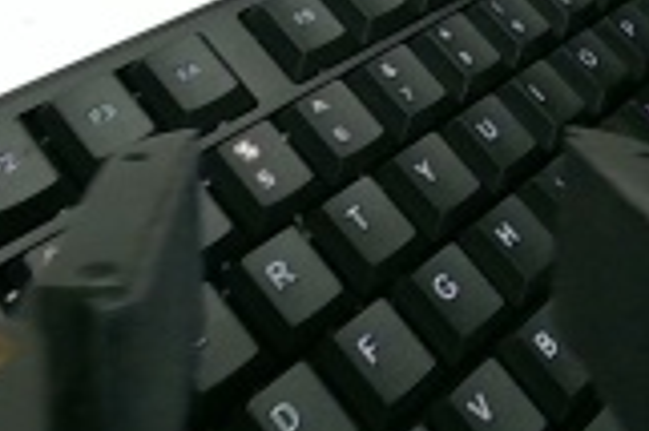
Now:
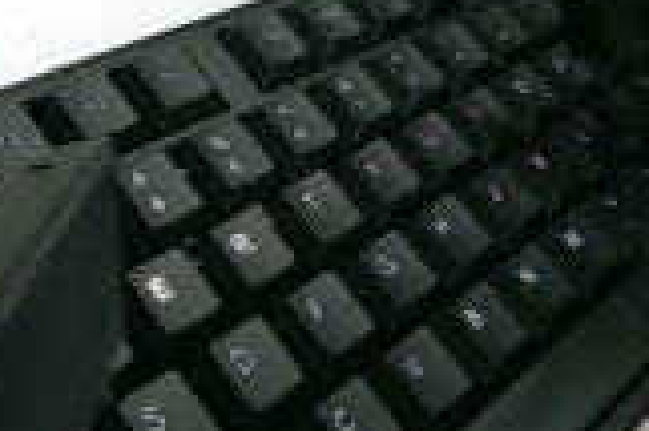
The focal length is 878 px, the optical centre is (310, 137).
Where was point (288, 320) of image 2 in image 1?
[336, 363]
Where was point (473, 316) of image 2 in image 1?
[545, 342]
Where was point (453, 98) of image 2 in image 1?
[511, 77]
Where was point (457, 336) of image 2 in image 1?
[528, 366]
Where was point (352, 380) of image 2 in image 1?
out of view
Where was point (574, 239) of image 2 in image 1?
out of view
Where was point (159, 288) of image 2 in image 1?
hidden
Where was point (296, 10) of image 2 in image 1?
out of view
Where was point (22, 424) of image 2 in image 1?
on the gripper
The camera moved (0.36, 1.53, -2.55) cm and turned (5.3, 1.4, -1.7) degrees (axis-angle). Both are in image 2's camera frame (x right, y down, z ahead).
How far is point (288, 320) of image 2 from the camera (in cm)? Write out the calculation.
Match in image 1: (336, 363)
Lens distortion: small
Without the rotation = (336, 363) rotated by (-5.3, -1.4, 1.7) degrees = (307, 452)
Disparity in y = 452 - 320 = 132 px
Pixels from centre = 452 - 137 = 315 px
Depth = (focal length * move down - pixels from centre * move ahead) / disparity = (878 * 1.53 - 315 * (-2.55)) / 132 = (1343.34 - (-803.25)) / 132 = 2146.59 / 132 = 16.3 cm
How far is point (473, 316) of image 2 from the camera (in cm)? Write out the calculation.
Match in image 1: (545, 342)
Lens distortion: small
Without the rotation = (545, 342) rotated by (-5.3, -1.4, 1.7) degrees = (521, 435)
Disparity in y = 435 - 316 = 119 px
Pixels from centre = 435 - 137 = 298 px
Depth = (focal length * move down - pixels from centre * move ahead) / disparity = (878 * 1.53 - 298 * (-2.55)) / 119 = (1343.34 - (-759.9)) / 119 = 2103.24 / 119 = 17.7 cm
